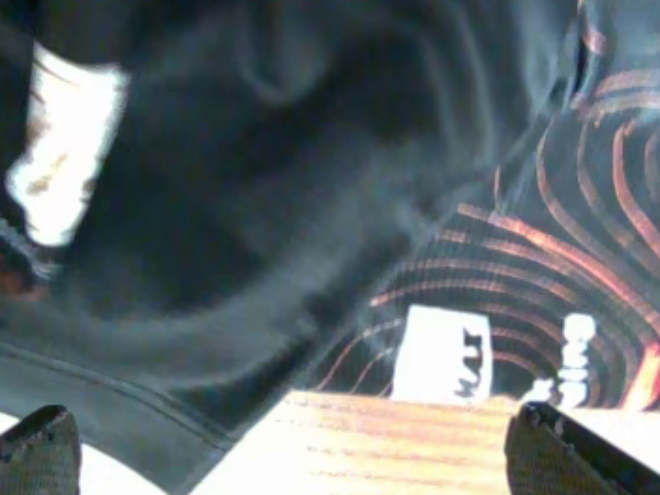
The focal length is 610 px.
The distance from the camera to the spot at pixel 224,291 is 0.147 metres.
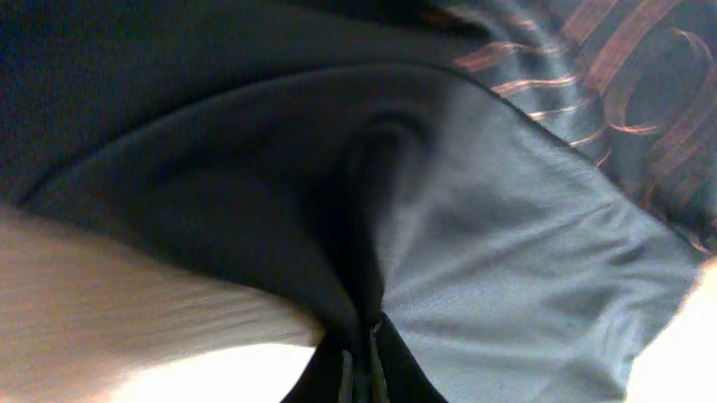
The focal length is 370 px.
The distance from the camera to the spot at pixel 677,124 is 0.131 metres.
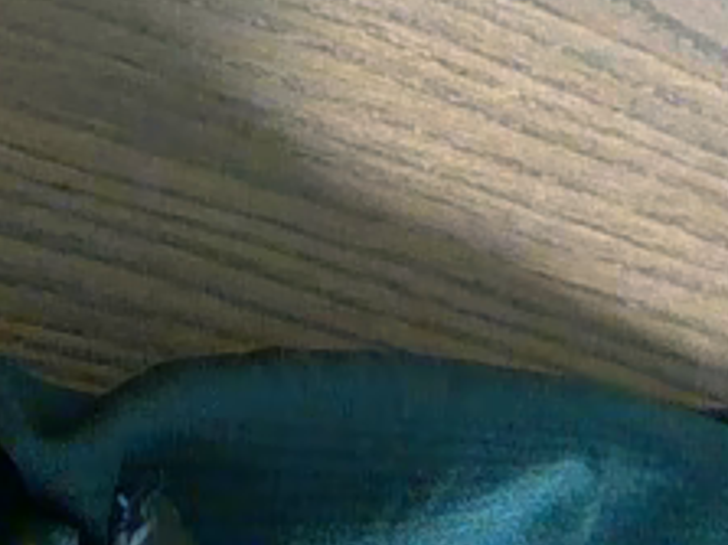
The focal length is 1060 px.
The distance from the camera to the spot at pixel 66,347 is 0.168 metres.
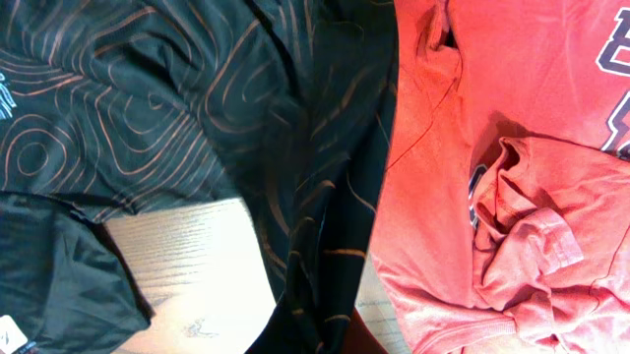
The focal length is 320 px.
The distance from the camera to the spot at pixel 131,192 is 0.307 metres.
